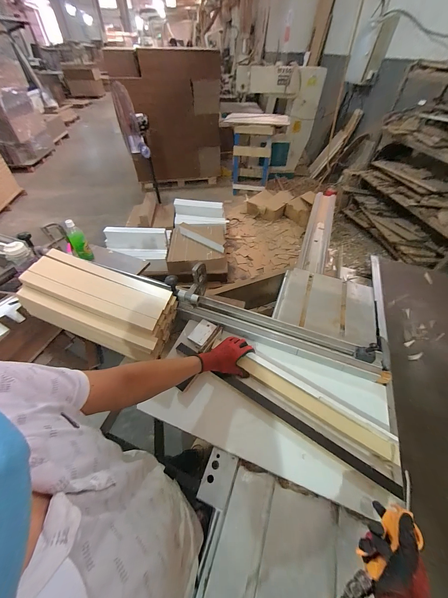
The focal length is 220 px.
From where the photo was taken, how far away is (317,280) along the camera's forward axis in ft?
3.325

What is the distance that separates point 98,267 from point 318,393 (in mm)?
855

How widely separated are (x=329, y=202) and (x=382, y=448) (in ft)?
5.461

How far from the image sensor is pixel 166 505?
0.348 metres

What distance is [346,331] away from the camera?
85.3 cm

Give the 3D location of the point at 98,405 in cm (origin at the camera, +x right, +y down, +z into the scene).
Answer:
(-22.5, 19.1, 40.1)

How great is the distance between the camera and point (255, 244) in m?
2.527

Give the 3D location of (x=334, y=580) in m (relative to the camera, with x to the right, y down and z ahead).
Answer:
(0.219, 0.559, 0.446)

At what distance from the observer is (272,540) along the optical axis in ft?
1.660

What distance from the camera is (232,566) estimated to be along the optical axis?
459mm

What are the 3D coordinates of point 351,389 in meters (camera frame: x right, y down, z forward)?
(0.395, 0.282, 0.695)

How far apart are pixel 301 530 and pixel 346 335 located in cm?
59.0

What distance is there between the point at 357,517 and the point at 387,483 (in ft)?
0.337

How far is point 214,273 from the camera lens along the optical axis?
2081mm

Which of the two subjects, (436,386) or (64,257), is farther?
(64,257)

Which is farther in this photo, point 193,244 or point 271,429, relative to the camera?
point 193,244

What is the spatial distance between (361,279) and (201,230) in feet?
4.908

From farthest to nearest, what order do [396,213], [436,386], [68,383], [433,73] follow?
[396,213] → [433,73] → [436,386] → [68,383]

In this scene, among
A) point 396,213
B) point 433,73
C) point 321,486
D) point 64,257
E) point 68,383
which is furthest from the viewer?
point 396,213

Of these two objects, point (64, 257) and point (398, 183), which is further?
point (398, 183)

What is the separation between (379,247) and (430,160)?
0.757m

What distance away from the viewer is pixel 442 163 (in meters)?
1.766

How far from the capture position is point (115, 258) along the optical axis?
1.128 meters
